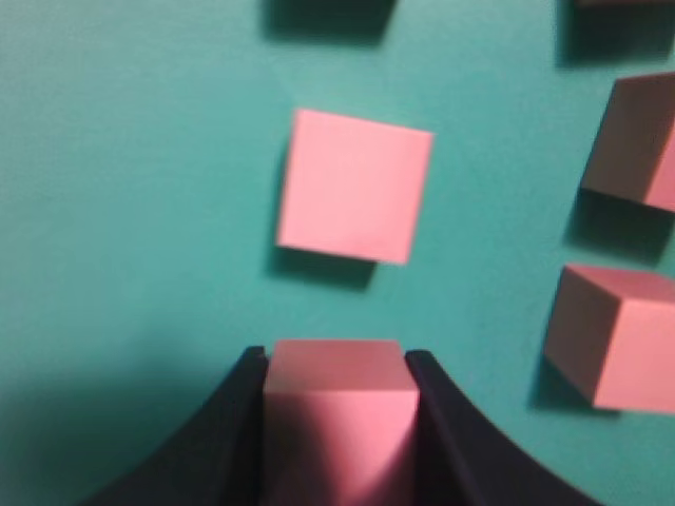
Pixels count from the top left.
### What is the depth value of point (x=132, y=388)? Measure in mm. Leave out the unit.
165

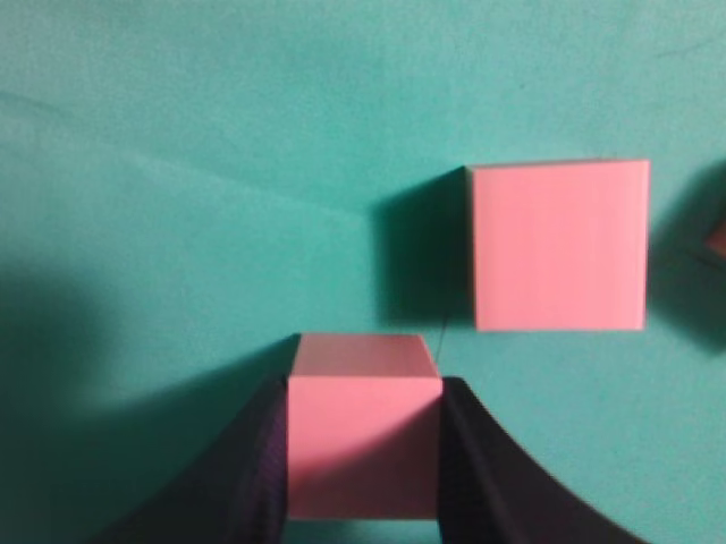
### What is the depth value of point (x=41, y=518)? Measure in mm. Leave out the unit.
163

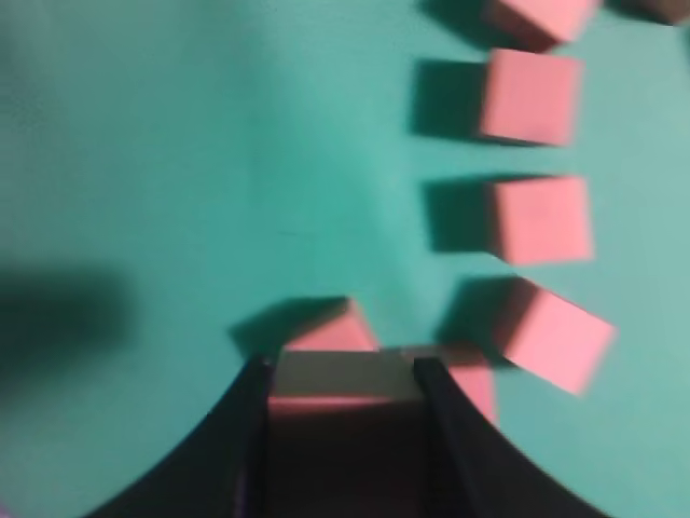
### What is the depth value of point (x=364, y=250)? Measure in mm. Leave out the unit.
222

